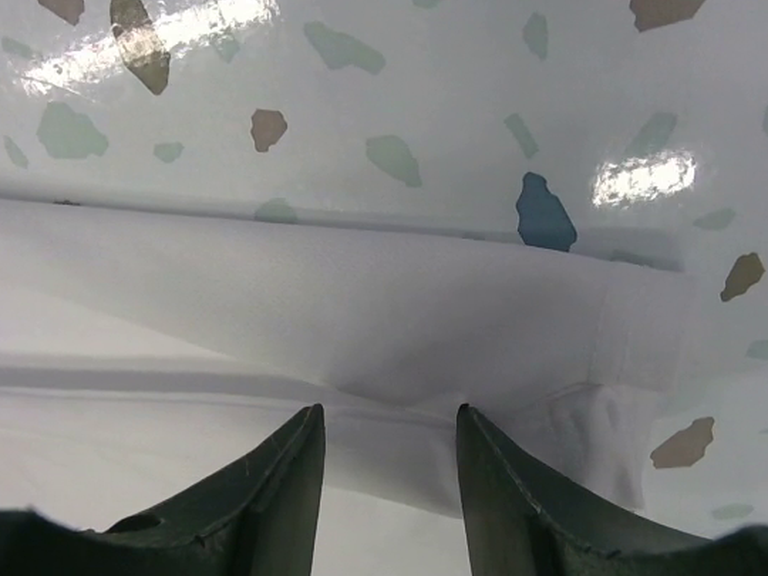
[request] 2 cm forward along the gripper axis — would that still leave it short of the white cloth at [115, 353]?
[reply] yes
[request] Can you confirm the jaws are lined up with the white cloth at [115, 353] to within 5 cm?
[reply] no
